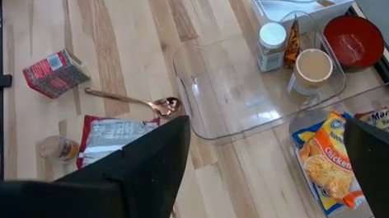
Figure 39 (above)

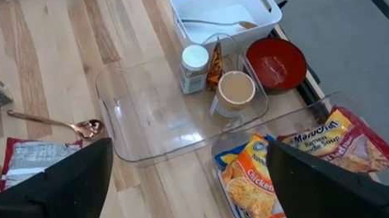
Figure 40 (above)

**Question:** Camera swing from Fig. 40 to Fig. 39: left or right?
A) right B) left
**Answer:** B)

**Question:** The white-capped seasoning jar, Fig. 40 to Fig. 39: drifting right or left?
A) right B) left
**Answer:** A)

